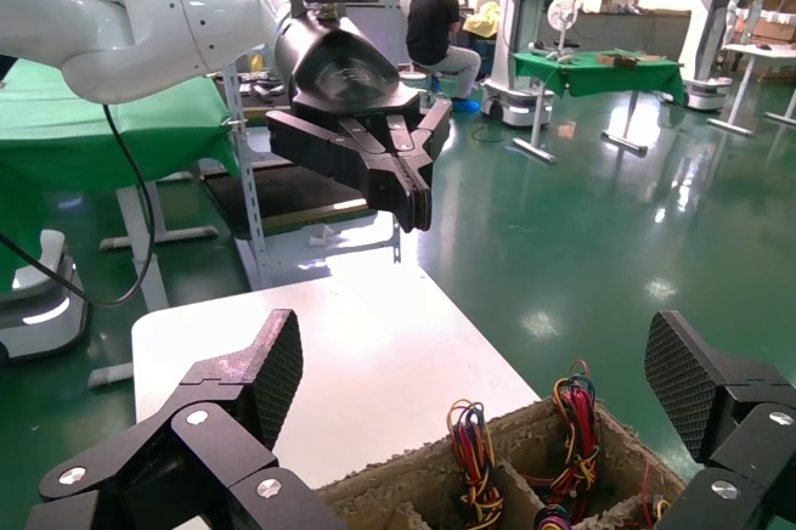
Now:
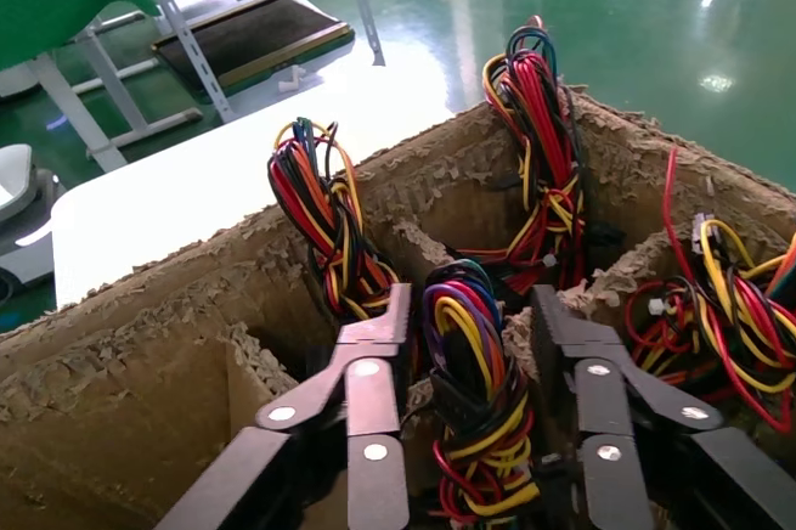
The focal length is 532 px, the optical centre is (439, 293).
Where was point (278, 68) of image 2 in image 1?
[310, 223]
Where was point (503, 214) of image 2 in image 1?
[544, 456]
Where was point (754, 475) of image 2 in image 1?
on the gripper
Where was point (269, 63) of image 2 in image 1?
[304, 218]
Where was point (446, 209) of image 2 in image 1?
[519, 451]
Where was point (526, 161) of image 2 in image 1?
[571, 440]
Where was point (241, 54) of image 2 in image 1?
[281, 203]
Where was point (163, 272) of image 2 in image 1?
[384, 471]
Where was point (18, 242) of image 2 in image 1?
[26, 320]
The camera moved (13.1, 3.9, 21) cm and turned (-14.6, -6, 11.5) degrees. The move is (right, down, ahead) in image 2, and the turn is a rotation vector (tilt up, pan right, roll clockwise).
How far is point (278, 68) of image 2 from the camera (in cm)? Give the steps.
Same point in image 1: (310, 223)
Lens distortion: small
Without the rotation = (310, 223) rotated by (14.6, 6, -11.5) degrees = (336, 105)
Parallax in x = 336 − 278 = 58 px
Pixels from centre = 336 − 439 = -103 px
Depth = (focal length × move right − pixels from centre × move ahead) / parallax = (532 × 13.1 − (-103) × 21) / 58 = (6969.2 − (-2163)) / 58 = 9132.2 / 58 = 157.5 cm
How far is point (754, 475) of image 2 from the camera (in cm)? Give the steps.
Same point in image 1: it moves with the camera, so can't triangulate
Depth ≈ 8.6 cm
